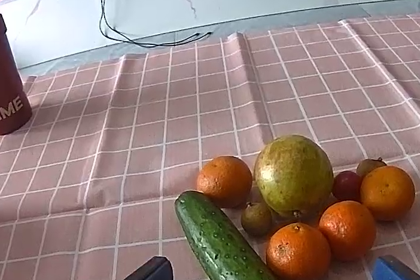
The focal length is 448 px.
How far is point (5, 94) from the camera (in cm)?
48.8
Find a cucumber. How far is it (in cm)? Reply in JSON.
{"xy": [232, 263], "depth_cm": 28.8}
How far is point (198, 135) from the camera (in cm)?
46.8
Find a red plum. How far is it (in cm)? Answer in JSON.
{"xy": [346, 185], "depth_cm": 35.5}
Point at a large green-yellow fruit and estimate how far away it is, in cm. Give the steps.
Pixel: (292, 173)
Edge pixels: (266, 205), (323, 150)
Span in the image = sqrt((323 - 266)**2 + (205 - 150)**2) = 79 px
Physical span ~ 6.0 cm
Depth = focal length * physical span / span in the image = 448 * 6.0 / 79 = 34.0 cm
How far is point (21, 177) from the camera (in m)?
0.439
